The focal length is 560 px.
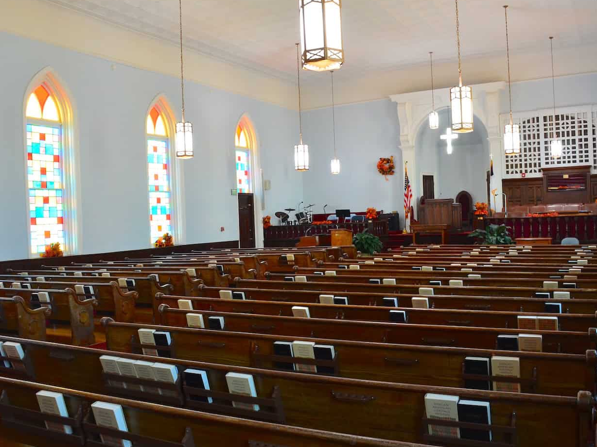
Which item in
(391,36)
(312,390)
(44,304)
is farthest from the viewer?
(391,36)

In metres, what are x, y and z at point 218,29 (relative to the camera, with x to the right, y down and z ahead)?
(-1.80, -4.36, 12.60)

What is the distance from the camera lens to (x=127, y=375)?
267 cm

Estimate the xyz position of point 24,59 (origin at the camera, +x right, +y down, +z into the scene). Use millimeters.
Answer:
(-4838, -2897, 9864)

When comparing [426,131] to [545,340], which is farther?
[426,131]

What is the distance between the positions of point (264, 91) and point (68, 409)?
15.0 metres

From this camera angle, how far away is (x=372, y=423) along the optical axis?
7.32 ft

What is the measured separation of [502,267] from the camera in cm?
612

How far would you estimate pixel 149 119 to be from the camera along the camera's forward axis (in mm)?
12884

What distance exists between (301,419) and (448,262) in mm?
5210

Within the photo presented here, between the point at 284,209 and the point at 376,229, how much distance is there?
3200 mm

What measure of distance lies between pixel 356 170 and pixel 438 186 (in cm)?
398

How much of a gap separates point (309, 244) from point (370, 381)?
11.6 meters

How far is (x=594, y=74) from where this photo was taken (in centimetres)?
1468

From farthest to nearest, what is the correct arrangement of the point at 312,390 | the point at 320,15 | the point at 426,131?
the point at 426,131 → the point at 320,15 → the point at 312,390

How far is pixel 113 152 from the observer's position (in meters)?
11.6

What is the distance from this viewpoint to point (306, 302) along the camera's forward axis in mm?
4666

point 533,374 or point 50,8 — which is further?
point 50,8

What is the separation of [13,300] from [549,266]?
5315mm

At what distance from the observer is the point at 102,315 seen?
614 centimetres

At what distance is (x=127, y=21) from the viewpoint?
11705 mm

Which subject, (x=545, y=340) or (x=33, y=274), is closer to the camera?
(x=545, y=340)

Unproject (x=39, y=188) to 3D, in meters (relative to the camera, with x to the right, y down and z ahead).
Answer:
(-4.76, -0.65, 10.29)
